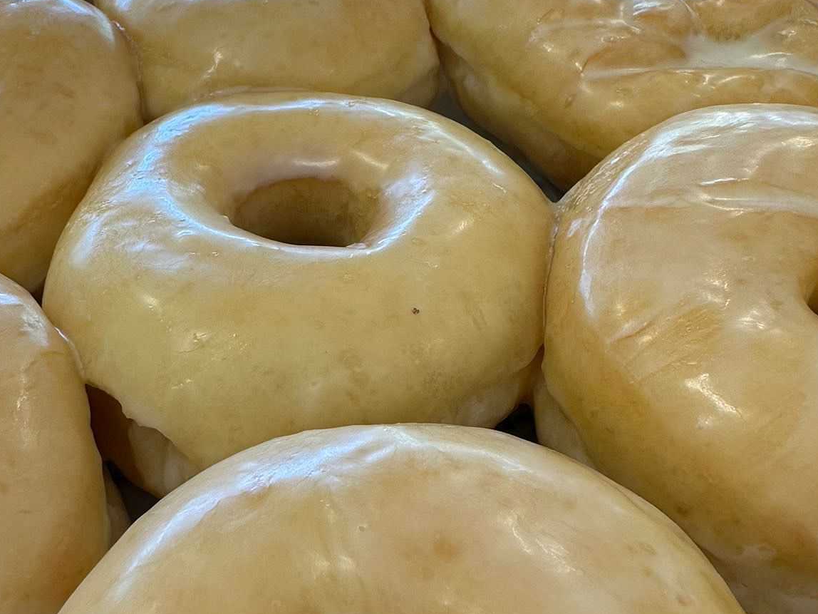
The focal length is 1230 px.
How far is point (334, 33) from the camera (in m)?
0.28
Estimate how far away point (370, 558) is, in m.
0.17
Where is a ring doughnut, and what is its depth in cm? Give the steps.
Position in the image: (298, 276)
Edge pixels: (48, 315), (548, 241)
Size in pixels = sqrt((548 - 48)^2 + (315 - 241)^2) = 505 px
Physical size: about 9.3 cm
Distance = focal length * physical size / size in pixels = 1230 * 9.3 / 505 = 22.7 cm
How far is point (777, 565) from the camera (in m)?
0.20
